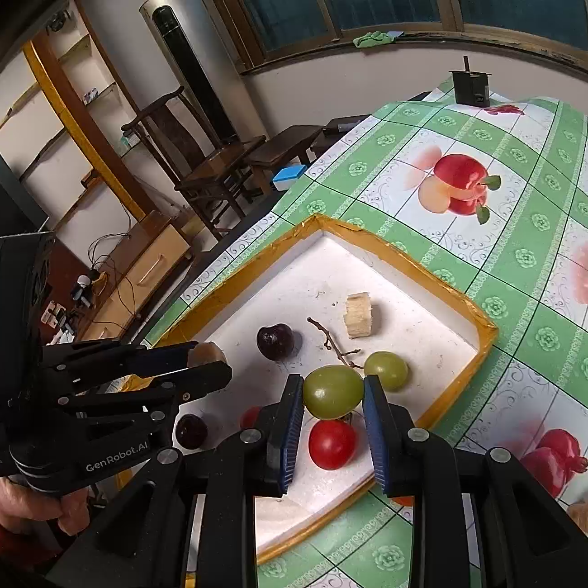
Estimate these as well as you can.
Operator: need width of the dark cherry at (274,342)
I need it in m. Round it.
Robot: 0.03 m
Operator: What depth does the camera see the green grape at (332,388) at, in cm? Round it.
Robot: 11 cm
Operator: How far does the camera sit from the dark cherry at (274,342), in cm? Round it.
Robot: 20 cm
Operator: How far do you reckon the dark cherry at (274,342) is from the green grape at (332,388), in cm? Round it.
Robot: 10 cm
